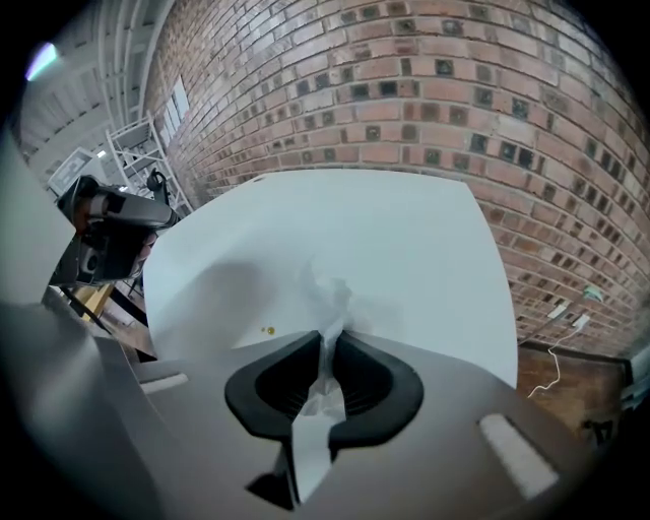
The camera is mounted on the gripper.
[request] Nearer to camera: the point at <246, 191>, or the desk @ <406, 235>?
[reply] the desk @ <406, 235>
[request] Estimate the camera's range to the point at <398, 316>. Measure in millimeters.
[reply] 126 mm
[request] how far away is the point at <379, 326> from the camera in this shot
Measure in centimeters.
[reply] 12.5 cm
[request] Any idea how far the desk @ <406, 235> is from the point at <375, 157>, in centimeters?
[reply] 32.9 cm
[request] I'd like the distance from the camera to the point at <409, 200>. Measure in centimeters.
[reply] 25.1 cm
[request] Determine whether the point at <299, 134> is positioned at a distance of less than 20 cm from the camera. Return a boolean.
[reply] false
